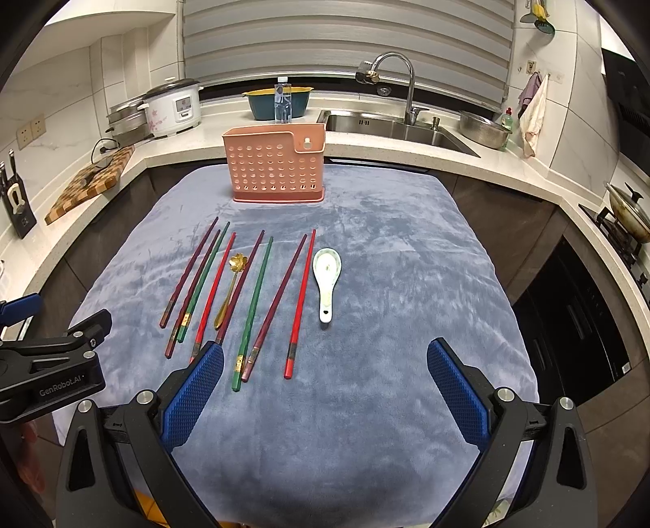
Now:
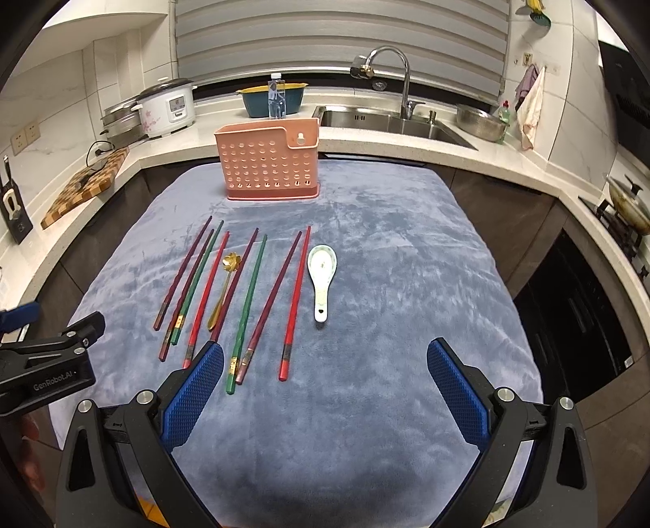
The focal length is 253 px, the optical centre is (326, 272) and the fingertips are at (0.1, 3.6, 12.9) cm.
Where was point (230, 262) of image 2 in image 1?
[236, 263]
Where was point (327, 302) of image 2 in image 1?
[332, 304]
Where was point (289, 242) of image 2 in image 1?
[295, 244]
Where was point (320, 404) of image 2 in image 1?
[324, 402]
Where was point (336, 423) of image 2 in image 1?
[339, 421]
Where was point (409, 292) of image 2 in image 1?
[411, 296]
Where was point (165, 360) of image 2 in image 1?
[171, 357]
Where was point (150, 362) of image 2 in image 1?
[156, 359]
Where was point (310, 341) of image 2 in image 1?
[315, 341]
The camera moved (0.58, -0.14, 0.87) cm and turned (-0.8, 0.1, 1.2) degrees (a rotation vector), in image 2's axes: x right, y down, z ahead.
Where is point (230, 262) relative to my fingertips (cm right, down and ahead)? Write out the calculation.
Match in image 1: (236, 263)
Lens distortion: small
Without the rotation = (236, 263) rotated by (0.8, -0.1, -1.2) degrees = (235, 261)
Parallax in x = 235 − 230 = 5 px, too small to triangulate
Depth ≈ 32.4 cm
Right of the camera ≈ -13.0 cm
Down from the camera ≈ -1.4 cm
Offset = (right, down, depth) − fingertips = (-13.0, -1.4, 32.4) − (0.1, 3.6, 12.9) = (-13.1, -5.0, 19.5) cm
Is that point where the fingertips would close? no
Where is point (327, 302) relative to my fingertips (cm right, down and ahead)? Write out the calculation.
Match in image 1: (332, 304)
Lens distortion: small
Without the rotation = (332, 304) rotated by (0.8, -0.1, -1.2) degrees = (332, 300)
Parallax in x = 332 − 327 = 5 px, too small to triangulate
Depth ≈ 29.4 cm
Right of the camera = (x − centre x) × depth ÷ focal length = (327 − 326) × 29.4 ÷ 253 = 0.1 cm
Down from the camera = (y − centre y) × depth ÷ focal length = (302 − 272) × 29.4 ÷ 253 = 3.5 cm
Offset = (right, down, depth) − fingertips = (0.1, 3.5, 29.4) − (0.1, 3.6, 12.9) = (0.0, -0.1, 16.5) cm
Is that point where the fingertips would close? no
